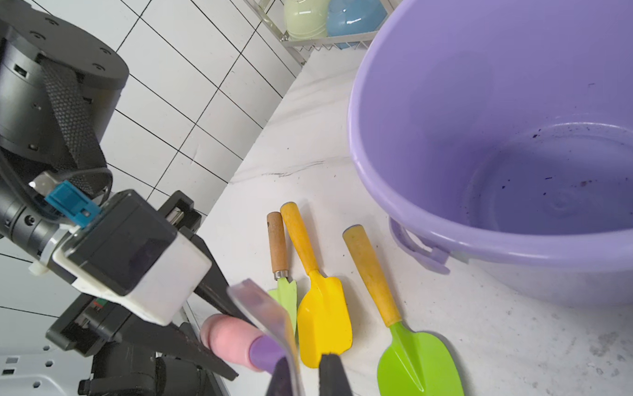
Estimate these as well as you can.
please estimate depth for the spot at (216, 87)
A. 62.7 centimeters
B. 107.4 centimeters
A
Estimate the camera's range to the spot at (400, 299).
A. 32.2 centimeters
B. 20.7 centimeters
A
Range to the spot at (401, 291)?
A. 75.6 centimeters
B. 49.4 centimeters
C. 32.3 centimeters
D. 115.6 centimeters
C
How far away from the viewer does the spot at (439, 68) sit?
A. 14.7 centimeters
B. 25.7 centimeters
B
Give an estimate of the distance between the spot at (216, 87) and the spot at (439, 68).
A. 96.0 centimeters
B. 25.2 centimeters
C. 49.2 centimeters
C
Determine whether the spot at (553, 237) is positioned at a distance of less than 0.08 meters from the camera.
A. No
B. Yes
A
